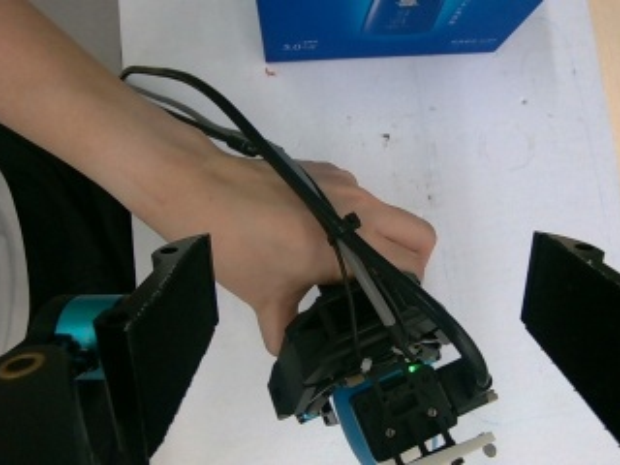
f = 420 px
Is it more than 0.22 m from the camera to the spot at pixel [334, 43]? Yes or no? Yes
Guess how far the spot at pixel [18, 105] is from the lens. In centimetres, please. 20.6
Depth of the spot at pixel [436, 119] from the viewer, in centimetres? 42.9
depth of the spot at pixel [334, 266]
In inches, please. 8.2
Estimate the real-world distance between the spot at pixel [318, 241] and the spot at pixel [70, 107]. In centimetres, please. 13.5
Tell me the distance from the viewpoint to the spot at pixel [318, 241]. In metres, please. 0.205
